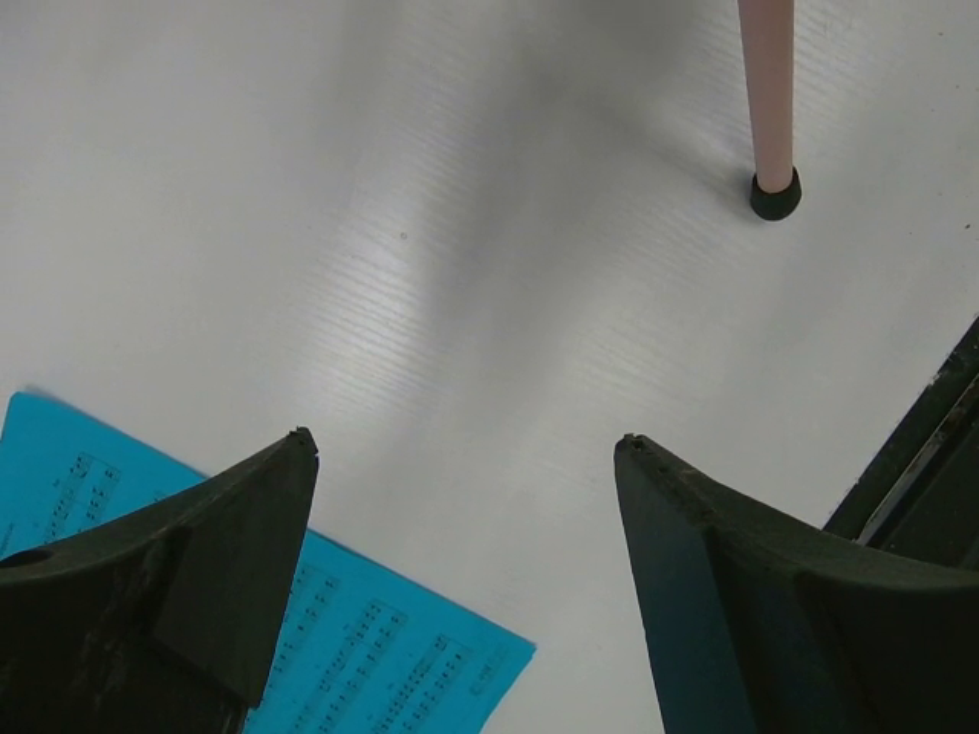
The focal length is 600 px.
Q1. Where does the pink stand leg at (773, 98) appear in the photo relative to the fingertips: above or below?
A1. Above.

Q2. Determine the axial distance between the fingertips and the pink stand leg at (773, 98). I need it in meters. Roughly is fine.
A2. About 0.13 m.

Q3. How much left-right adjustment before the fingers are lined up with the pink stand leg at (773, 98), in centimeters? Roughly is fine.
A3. Right by 10 cm.

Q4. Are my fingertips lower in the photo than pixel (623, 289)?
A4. Yes.

